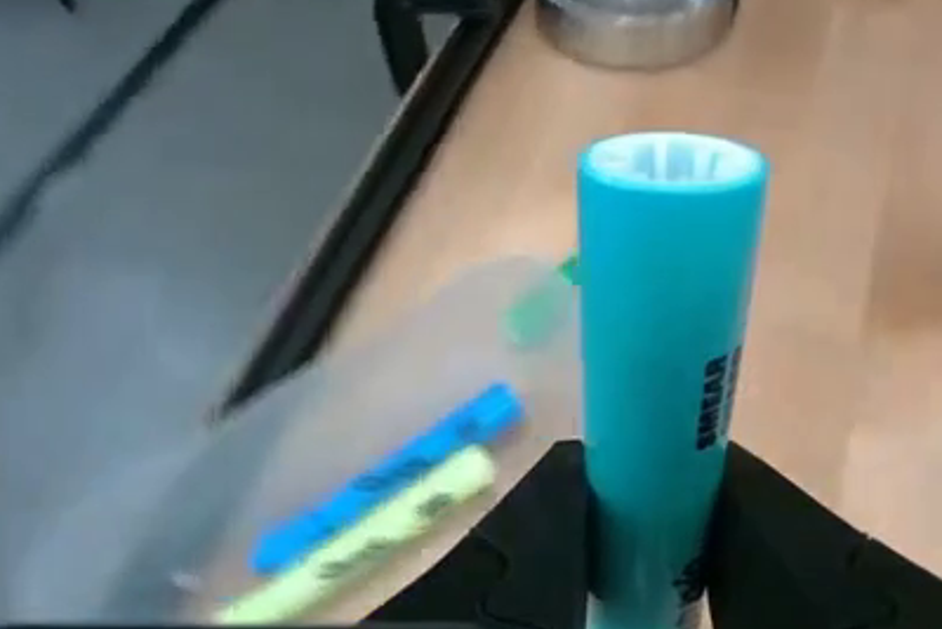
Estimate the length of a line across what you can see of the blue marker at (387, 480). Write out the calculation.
Actual size ≈ 11.9 cm
Edge pixels: (255, 567), (514, 399)
Size in the image = sqrt((514 - 255)^2 + (567 - 399)^2) = 309 px
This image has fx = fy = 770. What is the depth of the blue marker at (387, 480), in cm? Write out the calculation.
Distance from the camera = focal length * actual size / size in the image = 770 * 11.9 / 309 = 29.7 cm
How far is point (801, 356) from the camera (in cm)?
35.4
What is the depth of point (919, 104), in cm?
44.5
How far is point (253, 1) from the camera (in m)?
2.02
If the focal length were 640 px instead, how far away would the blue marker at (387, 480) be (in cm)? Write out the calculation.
Distance from the camera = focal length * actual size / size in the image = 640 * 11.9 / 309 = 24.6 cm
